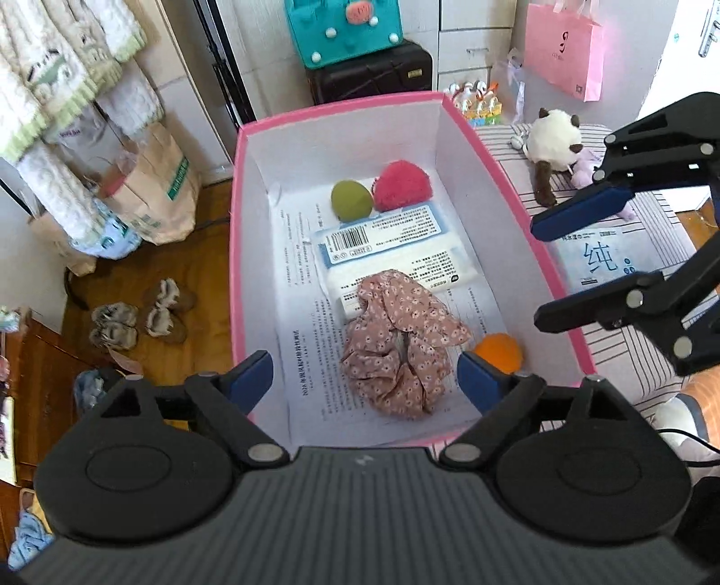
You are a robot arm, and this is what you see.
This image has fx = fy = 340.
Question: Swinging the camera right or left: which one points it more at the paper bag at (x=152, y=193)?
Answer: Left

Question: If this image loads line by line from the top down, which of the flat plastic pack or the crumpled floral scrunchie appears on screen first?
Answer: The flat plastic pack

Question: If an object at the centre and the plush toy were listed from right to left, would the plush toy be listed before or after the centre object?
Answer: Before

